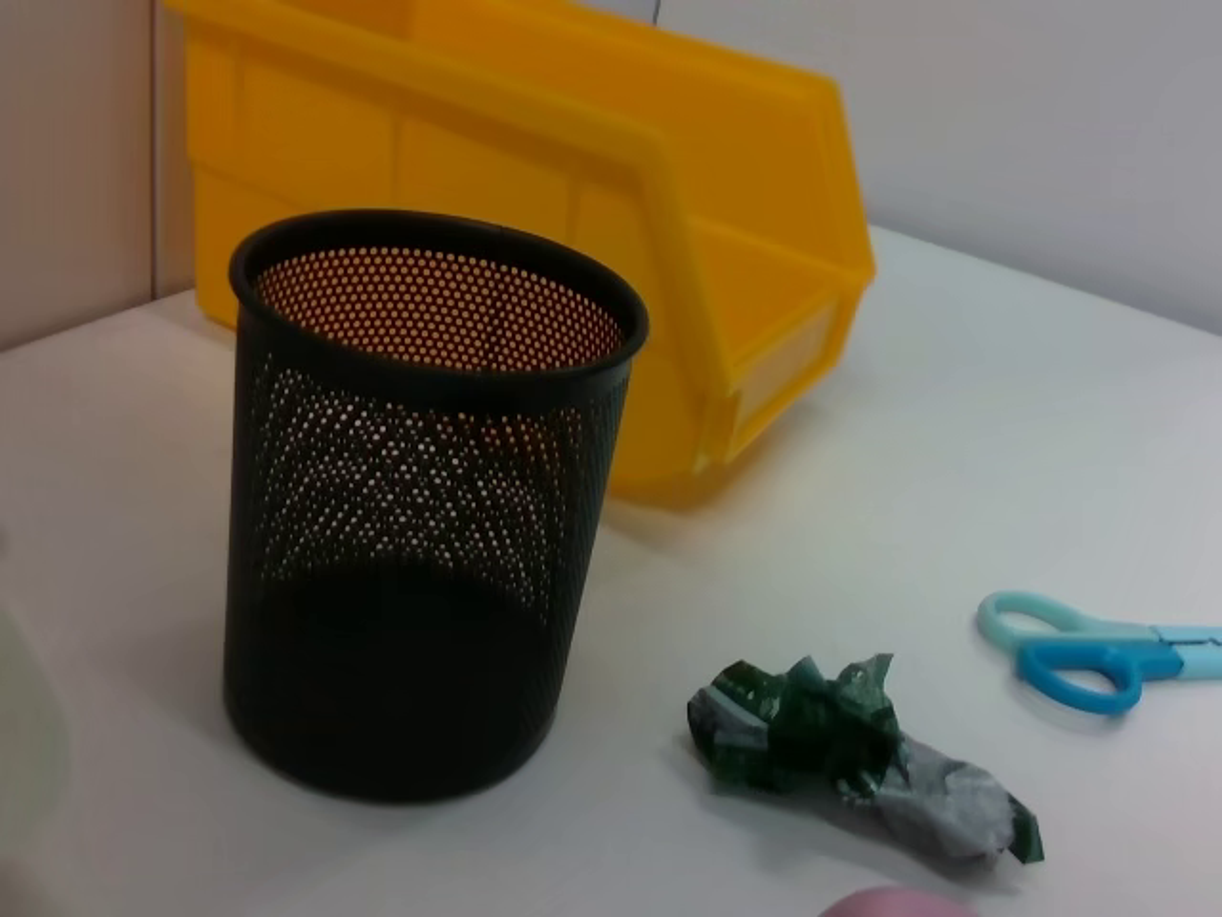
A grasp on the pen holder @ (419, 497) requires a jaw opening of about 3.0 inches.
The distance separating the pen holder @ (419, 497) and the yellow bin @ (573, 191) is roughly 5.4 inches.
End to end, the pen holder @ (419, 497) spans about 5.1 inches.
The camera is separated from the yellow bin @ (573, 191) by 12.7 inches.
